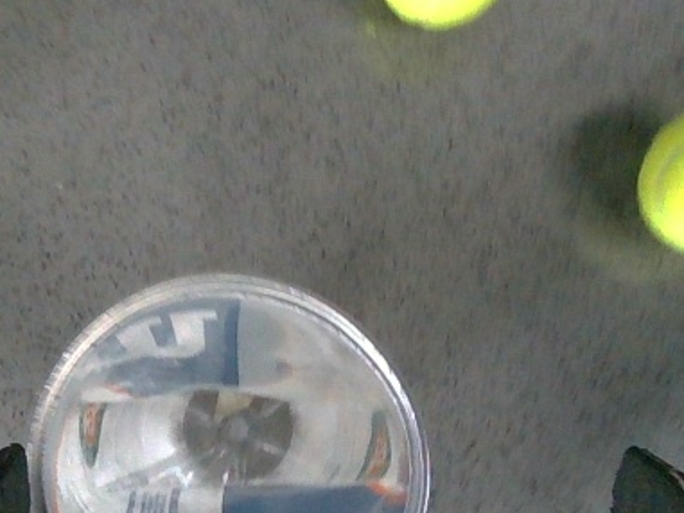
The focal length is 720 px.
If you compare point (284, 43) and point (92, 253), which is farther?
point (284, 43)

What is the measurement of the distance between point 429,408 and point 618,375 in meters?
0.094

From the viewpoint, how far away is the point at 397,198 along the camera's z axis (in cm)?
37.0

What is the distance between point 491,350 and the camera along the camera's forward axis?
1.172 ft

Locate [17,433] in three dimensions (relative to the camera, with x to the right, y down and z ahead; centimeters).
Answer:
(-15.5, 8.4, 32.0)

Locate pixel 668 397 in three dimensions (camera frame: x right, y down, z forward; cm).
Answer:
(15.7, 6.9, 36.3)

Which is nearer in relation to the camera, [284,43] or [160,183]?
[160,183]

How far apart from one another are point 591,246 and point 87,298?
0.251m

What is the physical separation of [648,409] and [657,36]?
19.4cm

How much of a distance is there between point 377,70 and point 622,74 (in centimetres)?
12.6

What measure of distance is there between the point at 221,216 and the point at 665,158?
0.669 ft

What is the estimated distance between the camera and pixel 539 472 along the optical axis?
13.67 inches

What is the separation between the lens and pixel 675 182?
33.5 centimetres

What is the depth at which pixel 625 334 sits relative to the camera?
14.48 inches

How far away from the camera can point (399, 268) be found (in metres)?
0.361

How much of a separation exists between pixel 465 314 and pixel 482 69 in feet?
0.423

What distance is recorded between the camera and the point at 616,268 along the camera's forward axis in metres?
0.375

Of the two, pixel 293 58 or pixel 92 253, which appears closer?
pixel 92 253

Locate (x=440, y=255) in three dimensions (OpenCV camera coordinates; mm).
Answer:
(48, 0, 365)

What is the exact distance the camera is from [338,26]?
0.389 metres

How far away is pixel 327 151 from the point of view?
0.371 meters
